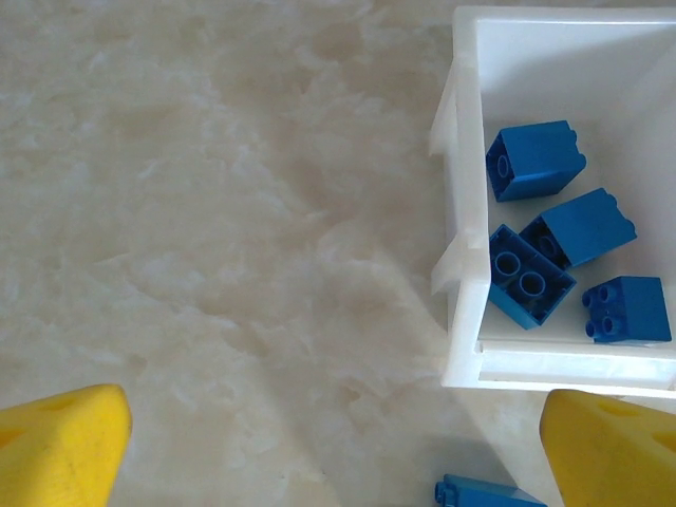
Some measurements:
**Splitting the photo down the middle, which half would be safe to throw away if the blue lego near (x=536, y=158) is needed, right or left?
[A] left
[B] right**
[A]

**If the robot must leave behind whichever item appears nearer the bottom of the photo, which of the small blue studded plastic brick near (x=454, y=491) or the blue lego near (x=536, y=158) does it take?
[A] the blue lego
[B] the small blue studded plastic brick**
[A]

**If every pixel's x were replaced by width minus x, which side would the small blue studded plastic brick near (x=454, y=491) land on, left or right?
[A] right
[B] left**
[B]

